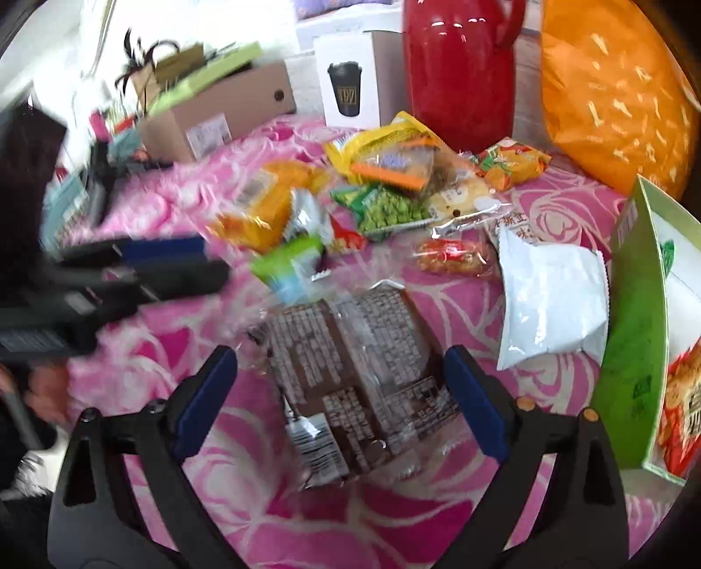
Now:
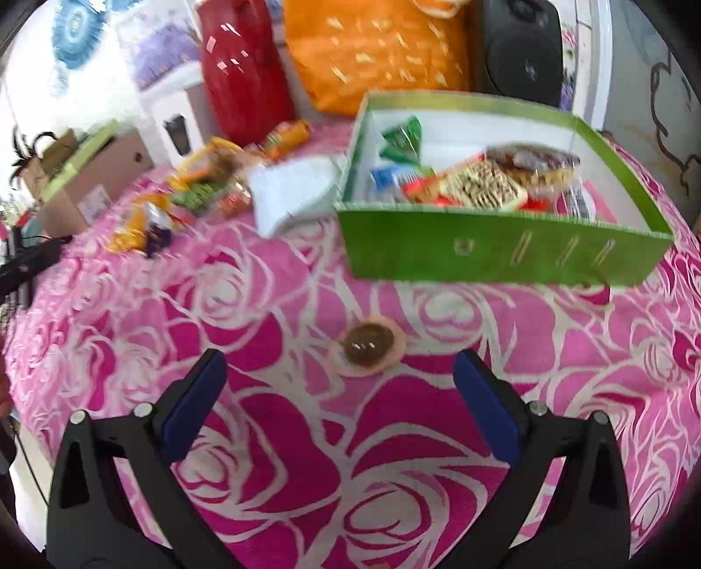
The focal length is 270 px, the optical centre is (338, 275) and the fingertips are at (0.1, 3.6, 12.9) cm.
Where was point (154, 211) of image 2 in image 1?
[309, 211]
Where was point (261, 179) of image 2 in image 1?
[519, 257]
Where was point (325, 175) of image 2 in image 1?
[599, 296]
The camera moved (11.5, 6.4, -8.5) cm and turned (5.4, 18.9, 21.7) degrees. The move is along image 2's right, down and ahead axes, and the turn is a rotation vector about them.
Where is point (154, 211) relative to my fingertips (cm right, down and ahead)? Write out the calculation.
Match in image 1: (309, 211)
Lens distortion: too large to triangulate
Depth by eye: about 23.2 cm
Right of the camera: about -19.5 cm
Down from the camera: about -6.8 cm
Offset = (right, down, depth) - fingertips = (-19.5, -6.8, 23.2) - (0.1, 3.6, 12.9) = (-19.6, -10.4, 10.3) cm
Would the fingertips close on that exact spot? no
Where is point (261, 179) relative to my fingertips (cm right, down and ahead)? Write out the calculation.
Match in image 1: (519, 257)
Lens distortion: too large to triangulate
Depth by eye: about 22.6 cm
Right of the camera: about -7.0 cm
Down from the camera: about -8.6 cm
Offset = (right, down, depth) - fingertips = (-7.0, -8.6, 22.6) - (0.1, 3.6, 12.9) = (-7.1, -12.2, 9.7) cm
Would the fingertips close on that exact spot? no
